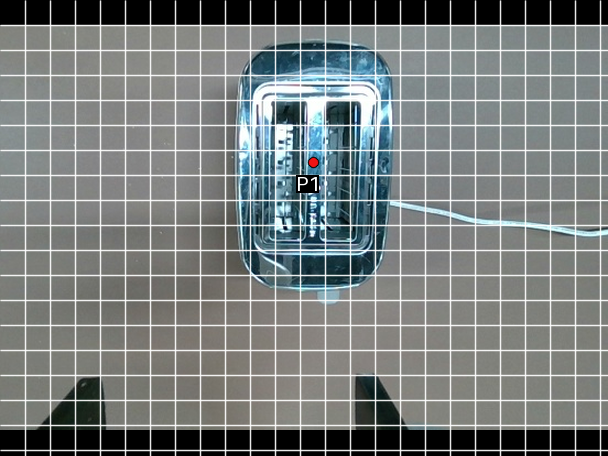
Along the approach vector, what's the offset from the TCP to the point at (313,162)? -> That'd be 0.270 meters.
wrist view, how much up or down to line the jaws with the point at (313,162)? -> Roughly 0.094 meters up.
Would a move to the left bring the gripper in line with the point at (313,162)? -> no
